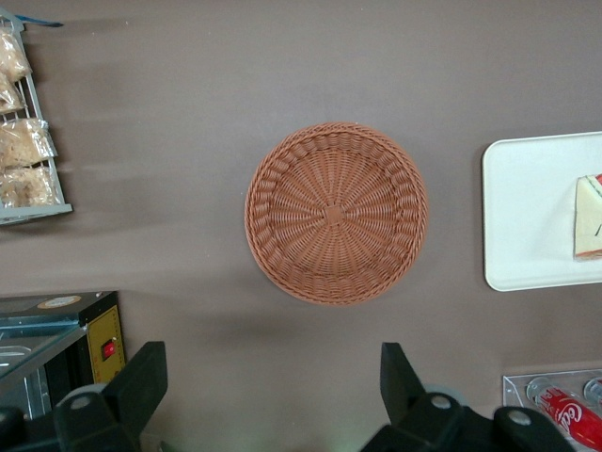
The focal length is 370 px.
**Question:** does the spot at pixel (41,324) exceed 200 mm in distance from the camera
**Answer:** Yes.

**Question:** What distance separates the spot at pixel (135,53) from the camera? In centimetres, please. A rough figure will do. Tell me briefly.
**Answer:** The spot at pixel (135,53) sits 60 cm from the camera.

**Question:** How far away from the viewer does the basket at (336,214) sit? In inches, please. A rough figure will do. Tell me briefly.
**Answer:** Looking through the camera, the basket at (336,214) is about 25 in away.

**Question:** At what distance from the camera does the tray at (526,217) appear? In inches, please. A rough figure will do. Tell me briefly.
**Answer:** From where the picture was taken, the tray at (526,217) is about 25 in away.

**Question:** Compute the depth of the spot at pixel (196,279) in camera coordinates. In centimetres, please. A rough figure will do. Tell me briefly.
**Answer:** From where the picture was taken, the spot at pixel (196,279) is about 65 cm away.

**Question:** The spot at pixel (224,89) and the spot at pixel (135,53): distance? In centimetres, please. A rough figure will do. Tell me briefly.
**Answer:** The distance from the spot at pixel (224,89) to the spot at pixel (135,53) is 16 cm.

